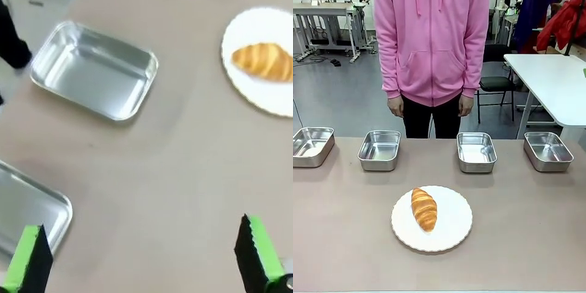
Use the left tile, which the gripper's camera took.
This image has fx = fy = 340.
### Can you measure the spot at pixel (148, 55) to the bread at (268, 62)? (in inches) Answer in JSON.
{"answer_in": 8.1}

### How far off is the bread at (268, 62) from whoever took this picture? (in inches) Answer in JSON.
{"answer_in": 21.0}

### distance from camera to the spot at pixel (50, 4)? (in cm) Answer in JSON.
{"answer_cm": 162.8}

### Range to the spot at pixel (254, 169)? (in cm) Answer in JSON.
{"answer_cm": 52.4}

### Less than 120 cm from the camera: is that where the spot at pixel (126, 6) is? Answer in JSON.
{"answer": true}

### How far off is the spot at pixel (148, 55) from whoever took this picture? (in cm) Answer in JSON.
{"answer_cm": 51.5}

